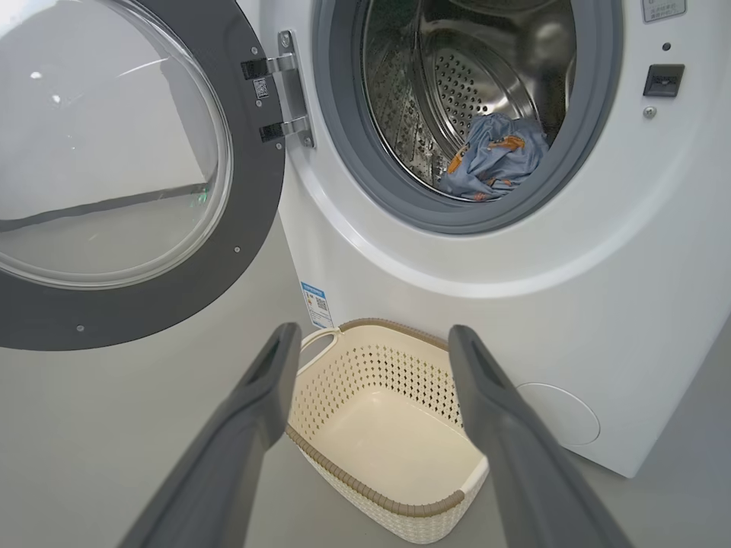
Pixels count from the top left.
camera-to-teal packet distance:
not in this picture
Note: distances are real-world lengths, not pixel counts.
range point column 387, row 407 to point column 300, row 166:
0.392m
can see the steel drum:
yes
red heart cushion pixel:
not visible
farther from lens, point column 650, row 259 or point column 96, row 128:
point column 96, row 128
